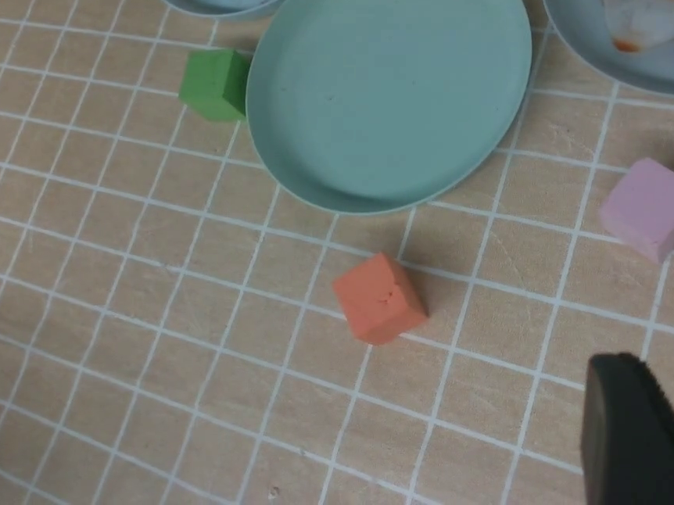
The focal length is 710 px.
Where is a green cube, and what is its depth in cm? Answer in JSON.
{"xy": [214, 84], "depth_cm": 45.9}
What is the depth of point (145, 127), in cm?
51.3
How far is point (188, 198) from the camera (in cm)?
48.2
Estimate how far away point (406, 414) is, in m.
0.39
